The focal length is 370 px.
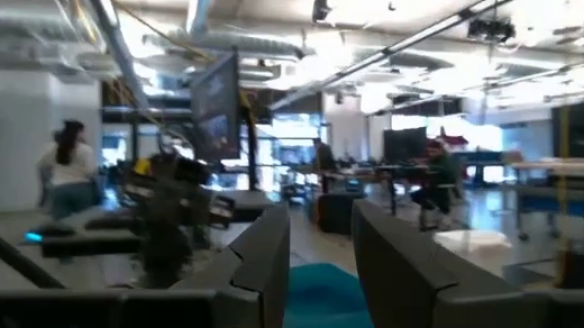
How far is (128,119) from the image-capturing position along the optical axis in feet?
17.366

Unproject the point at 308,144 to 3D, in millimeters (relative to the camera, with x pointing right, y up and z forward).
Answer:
(256, 311, 5732)

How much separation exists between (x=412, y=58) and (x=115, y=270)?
5.160 meters

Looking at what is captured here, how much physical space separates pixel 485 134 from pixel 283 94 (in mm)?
3032

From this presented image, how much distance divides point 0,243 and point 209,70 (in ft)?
3.227

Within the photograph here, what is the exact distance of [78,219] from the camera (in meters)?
1.308

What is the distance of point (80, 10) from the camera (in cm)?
409.2

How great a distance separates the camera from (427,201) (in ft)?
15.565

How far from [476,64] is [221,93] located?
16.525 ft

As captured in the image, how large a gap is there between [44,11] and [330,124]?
400.0 cm

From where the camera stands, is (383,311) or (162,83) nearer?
(383,311)

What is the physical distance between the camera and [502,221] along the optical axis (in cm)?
474.3

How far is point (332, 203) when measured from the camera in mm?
4925

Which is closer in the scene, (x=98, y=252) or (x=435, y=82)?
(x=98, y=252)

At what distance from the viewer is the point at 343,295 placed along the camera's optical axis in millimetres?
761

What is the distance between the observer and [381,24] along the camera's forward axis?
4.752 metres

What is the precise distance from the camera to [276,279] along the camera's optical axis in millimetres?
73

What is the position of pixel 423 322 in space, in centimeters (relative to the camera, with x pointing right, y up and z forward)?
(2.3, -2.8, 6.4)

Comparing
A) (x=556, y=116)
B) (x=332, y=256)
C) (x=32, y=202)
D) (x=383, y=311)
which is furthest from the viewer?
(x=32, y=202)

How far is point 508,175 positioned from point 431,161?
96.0 cm

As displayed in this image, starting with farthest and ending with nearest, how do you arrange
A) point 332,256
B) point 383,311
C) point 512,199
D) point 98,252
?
point 512,199, point 332,256, point 98,252, point 383,311

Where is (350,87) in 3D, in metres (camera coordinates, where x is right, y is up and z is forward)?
(0.949, 1.240, 5.839)

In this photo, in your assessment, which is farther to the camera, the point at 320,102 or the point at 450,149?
the point at 320,102
